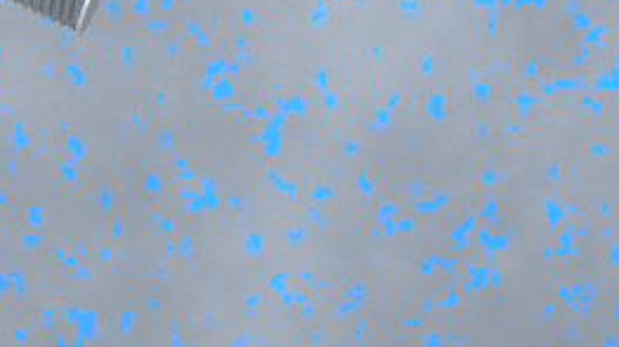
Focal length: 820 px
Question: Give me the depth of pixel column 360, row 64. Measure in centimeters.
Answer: 23.2 centimeters

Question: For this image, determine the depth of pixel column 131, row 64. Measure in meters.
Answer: 0.226 meters

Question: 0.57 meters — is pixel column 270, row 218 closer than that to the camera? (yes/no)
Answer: Yes

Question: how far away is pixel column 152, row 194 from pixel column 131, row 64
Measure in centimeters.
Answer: 3.7 centimeters

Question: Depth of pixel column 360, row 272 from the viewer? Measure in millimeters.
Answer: 245 millimeters

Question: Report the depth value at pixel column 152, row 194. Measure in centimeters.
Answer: 23.5 centimeters

